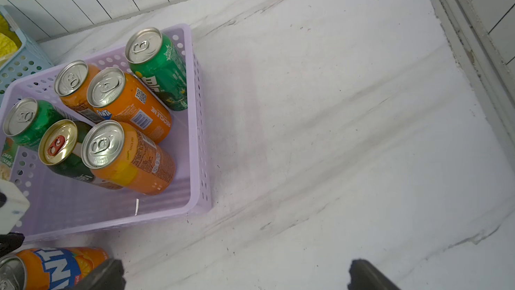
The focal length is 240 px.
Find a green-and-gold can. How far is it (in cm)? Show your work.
Pixel: (152, 55)
Endpoints: (146, 85), (178, 52)
Size in the image = sqrt((178 - 146)^2 + (85 - 52)^2) = 46 px
Real size: about 5.9 cm
Distance from the camera = focal length * real size / size in the image = 240 * 5.9 / 46 = 30.8 cm
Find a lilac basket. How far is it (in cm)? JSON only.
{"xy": [71, 205], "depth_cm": 38.0}
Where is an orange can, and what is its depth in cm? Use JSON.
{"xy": [120, 99], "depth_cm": 28.4}
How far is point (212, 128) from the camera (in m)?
0.367
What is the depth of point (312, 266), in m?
0.269
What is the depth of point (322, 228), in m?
0.281
